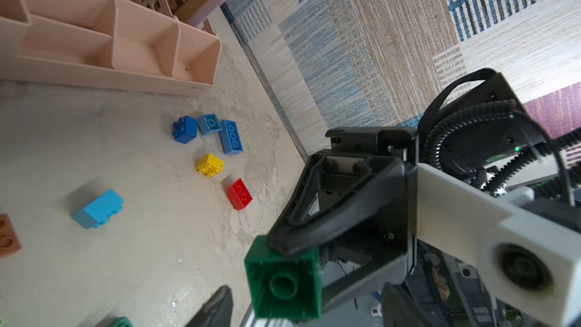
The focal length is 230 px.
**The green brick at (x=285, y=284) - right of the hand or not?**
no

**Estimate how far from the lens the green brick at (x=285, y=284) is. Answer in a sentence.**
The distance from the camera to the green brick at (x=285, y=284) is 4 in.

